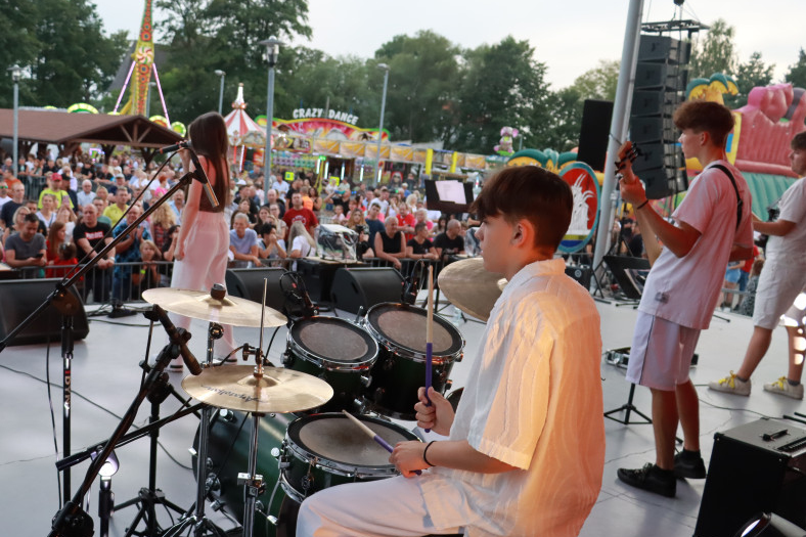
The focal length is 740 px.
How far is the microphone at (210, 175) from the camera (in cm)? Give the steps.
Edge pixels: (206, 156), (207, 211)
Physical span across the line of sight ≈ 20.4 cm
Span in the image = √((207 - 206)² + (211 - 156)²) = 55 px
Distance from the camera = focal length · physical span / span in the image = 740 · 20.4 / 55 = 274.5 cm
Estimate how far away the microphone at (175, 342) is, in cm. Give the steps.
Edge pixels: (165, 310), (194, 375)
Physical span across the line of sight ≈ 21.7 cm
Span in the image = √((194 - 165)² + (375 - 310)²) = 71 px
Distance from the camera = focal length · physical span / span in the image = 740 · 21.7 / 71 = 226.2 cm
